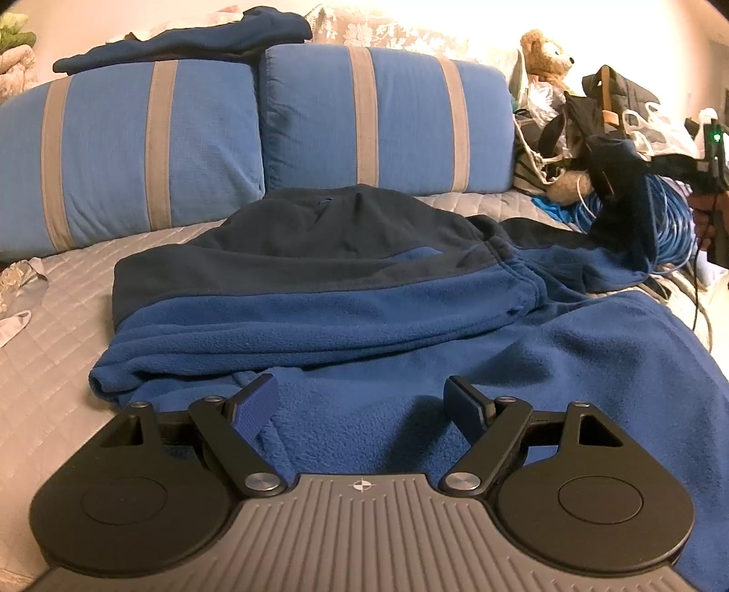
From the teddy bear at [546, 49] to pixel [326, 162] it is 85.4 cm.
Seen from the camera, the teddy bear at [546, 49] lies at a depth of 71.7 cm.
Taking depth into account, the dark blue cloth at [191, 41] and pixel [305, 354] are 59.0 cm apart.
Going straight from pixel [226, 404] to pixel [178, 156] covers 51.5 cm.
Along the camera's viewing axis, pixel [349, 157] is 58.0 cm out.
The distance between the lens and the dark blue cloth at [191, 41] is 40.8 cm.
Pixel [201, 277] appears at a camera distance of 30.3 cm.
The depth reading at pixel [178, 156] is 45.9 cm.
